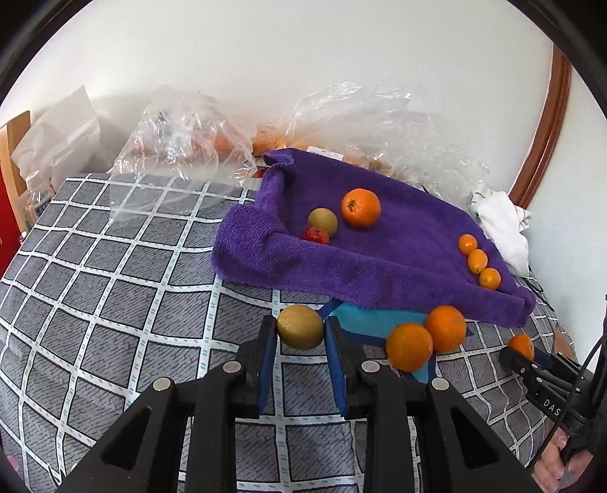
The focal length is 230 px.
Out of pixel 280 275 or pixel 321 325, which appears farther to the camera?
pixel 280 275

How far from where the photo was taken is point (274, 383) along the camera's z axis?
117 millimetres

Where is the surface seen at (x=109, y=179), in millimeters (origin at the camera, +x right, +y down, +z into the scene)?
(-223, -98, 192)

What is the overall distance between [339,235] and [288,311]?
0.130 meters

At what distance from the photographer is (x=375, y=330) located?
162 millimetres

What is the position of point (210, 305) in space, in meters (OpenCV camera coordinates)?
(-0.055, 0.026, 0.136)

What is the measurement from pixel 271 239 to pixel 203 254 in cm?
6.0

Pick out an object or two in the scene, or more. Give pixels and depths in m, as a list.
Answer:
- checked bedsheet (114, 303): 0.119 m
- round yellow-green fruit (300, 328): 0.108 m

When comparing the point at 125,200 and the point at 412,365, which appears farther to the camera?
the point at 125,200

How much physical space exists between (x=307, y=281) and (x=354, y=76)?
400 mm

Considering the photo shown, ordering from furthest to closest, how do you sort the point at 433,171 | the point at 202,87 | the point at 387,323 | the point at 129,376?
1. the point at 433,171
2. the point at 202,87
3. the point at 387,323
4. the point at 129,376

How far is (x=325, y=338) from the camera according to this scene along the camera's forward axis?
0.110 metres

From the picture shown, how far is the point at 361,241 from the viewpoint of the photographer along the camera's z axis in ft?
0.750

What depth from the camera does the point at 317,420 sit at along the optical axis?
4.17 inches

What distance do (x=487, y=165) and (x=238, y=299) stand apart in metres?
0.670

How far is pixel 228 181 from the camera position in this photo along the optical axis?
23.6 cm

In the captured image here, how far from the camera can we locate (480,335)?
18.3 cm

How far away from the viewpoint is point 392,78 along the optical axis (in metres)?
0.315
